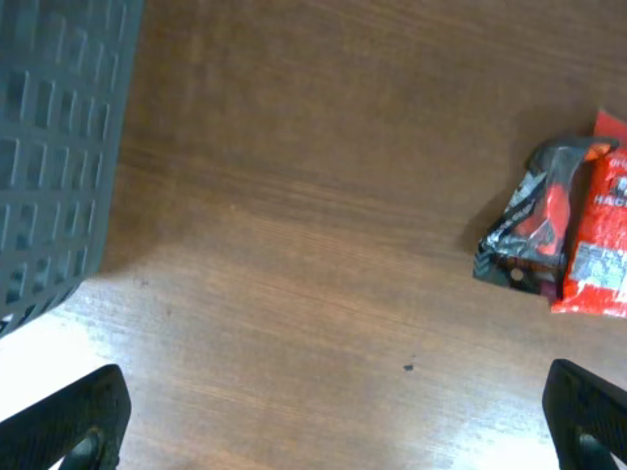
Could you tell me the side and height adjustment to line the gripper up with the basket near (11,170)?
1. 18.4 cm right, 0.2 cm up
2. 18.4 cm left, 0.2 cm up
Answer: 2
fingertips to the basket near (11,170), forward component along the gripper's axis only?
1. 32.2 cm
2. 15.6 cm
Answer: 2
